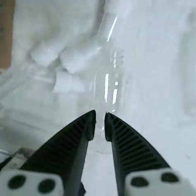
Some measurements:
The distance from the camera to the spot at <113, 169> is 26.9 centimetres.
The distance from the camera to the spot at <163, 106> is 21.2 centimetres.
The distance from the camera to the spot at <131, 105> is 21.5 centimetres.
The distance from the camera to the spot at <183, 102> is 20.7 centimetres.
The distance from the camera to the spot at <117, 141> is 10.5 centimetres.
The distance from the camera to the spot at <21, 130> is 24.9 centimetres.
